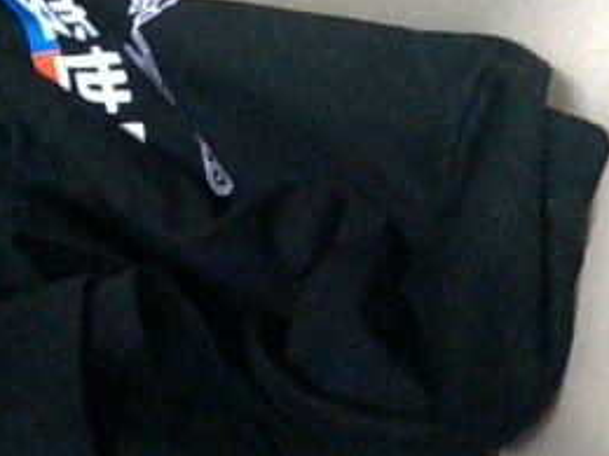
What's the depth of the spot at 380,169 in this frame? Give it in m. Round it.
The spot at 380,169 sits 0.34 meters from the camera.
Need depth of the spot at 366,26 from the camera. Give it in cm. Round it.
From the viewpoint of this photo, the spot at 366,26 is 35 centimeters away.
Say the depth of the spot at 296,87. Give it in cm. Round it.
The z-distance from the camera to the spot at 296,87 is 35 centimeters.
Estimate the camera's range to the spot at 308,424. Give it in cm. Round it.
The range from the camera to the spot at 308,424 is 32 centimeters.
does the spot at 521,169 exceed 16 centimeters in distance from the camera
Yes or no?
yes
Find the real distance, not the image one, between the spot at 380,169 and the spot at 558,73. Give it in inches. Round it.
The vector from the spot at 380,169 to the spot at 558,73 has a length of 3 inches.
